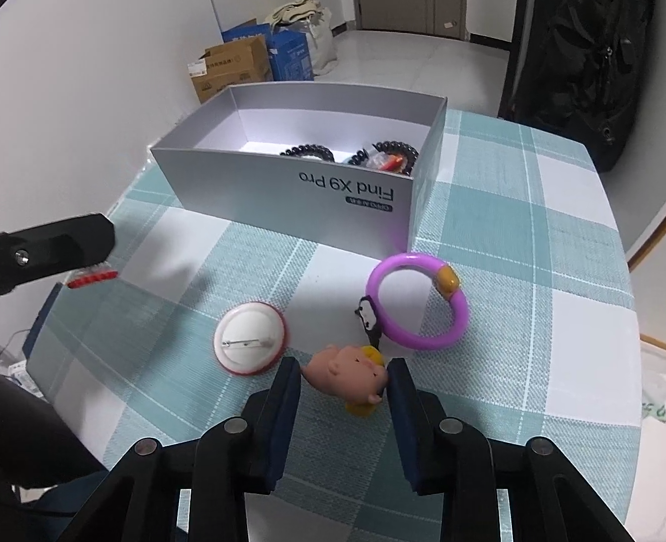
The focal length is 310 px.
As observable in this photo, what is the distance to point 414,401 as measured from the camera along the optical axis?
0.281 feet

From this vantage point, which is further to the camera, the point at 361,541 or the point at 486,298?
the point at 486,298

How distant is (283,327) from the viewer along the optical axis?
0.155m

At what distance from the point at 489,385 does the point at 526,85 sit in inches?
19.72

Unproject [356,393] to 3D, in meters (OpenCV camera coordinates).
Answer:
(0.008, 0.044, 0.103)

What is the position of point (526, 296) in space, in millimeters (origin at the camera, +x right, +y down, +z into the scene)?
(108, 13, 147)

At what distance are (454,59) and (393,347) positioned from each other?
1919 mm

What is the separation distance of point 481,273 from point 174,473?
6.64 inches

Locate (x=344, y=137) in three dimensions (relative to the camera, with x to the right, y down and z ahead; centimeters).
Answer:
(0.8, -10.5, 22.5)

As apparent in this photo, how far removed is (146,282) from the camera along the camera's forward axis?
0.189 meters

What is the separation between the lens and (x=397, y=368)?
106mm

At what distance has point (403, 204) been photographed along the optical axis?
0.132 meters

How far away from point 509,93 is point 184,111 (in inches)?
45.89

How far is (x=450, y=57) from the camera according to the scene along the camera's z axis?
4.678 feet

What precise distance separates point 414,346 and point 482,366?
0.038 m

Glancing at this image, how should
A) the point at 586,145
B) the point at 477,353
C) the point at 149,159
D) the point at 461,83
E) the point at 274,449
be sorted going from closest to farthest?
the point at 274,449 → the point at 477,353 → the point at 586,145 → the point at 149,159 → the point at 461,83

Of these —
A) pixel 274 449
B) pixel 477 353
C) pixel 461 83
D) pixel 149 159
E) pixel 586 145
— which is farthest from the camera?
pixel 461 83

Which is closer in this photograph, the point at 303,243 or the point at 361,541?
the point at 361,541

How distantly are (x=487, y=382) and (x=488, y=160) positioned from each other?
17.8 cm

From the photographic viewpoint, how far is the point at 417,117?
18.6 centimetres

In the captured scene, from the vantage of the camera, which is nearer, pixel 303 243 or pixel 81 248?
pixel 81 248

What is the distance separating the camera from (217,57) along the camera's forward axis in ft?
2.710

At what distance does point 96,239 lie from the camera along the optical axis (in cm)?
8.7
